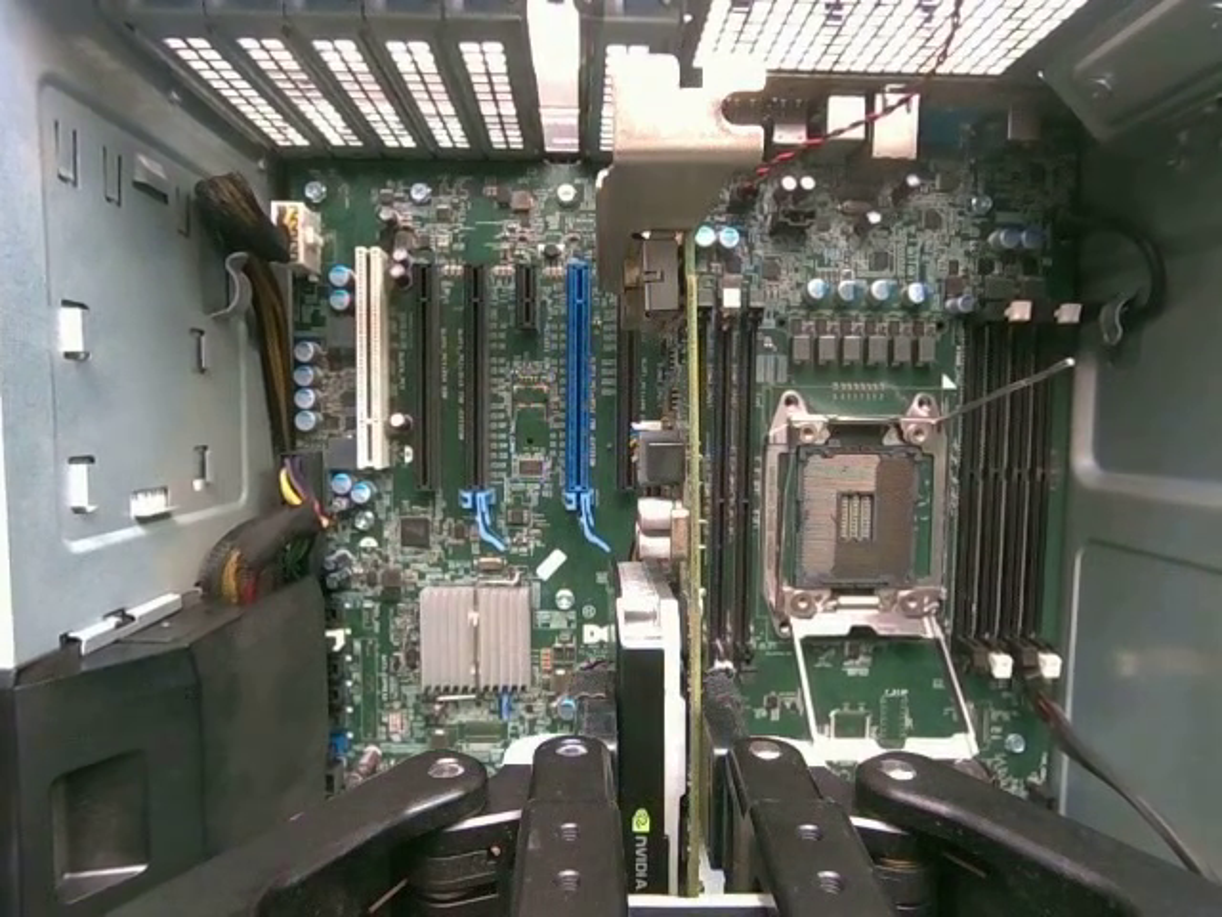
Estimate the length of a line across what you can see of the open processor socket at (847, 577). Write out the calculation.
True size ≈ 7.7 cm
Endpoints: (764, 586), (942, 568)
Size in pixels = √((942 - 764)² + (586 - 568)²) = 179 px
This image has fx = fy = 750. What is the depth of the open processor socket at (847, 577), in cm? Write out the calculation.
Depth = focal length × true size / size in pixels = 750 × 7.7 / 179 = 32.3 cm
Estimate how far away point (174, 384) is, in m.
0.231
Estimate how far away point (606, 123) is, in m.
0.264
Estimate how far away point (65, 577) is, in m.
0.181
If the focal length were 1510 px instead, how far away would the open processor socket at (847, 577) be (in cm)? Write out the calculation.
Depth = focal length × true size / size in pixels = 1510 × 7.7 / 179 = 65.0 cm
